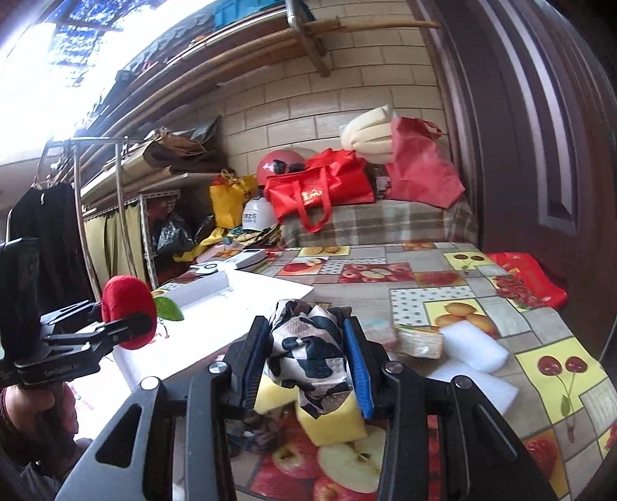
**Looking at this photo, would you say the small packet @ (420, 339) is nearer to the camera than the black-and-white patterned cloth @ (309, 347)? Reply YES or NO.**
NO.

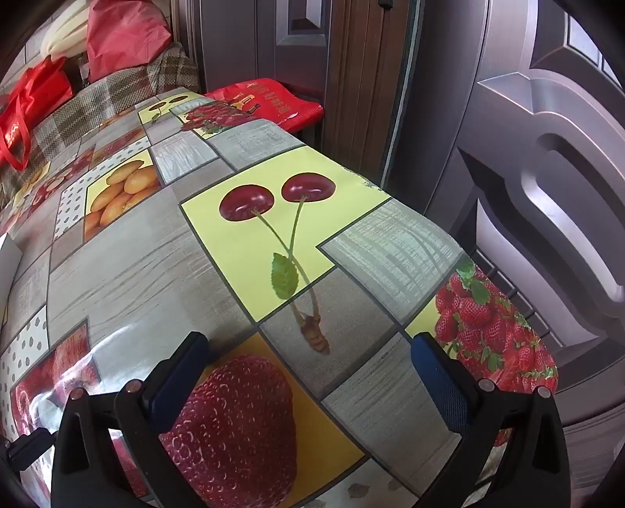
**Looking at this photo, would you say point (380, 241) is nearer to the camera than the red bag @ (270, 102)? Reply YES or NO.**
YES.

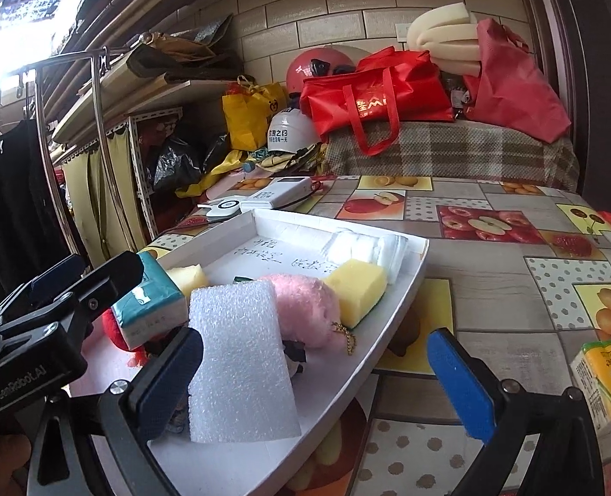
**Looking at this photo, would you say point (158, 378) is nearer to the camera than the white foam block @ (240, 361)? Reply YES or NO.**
YES.

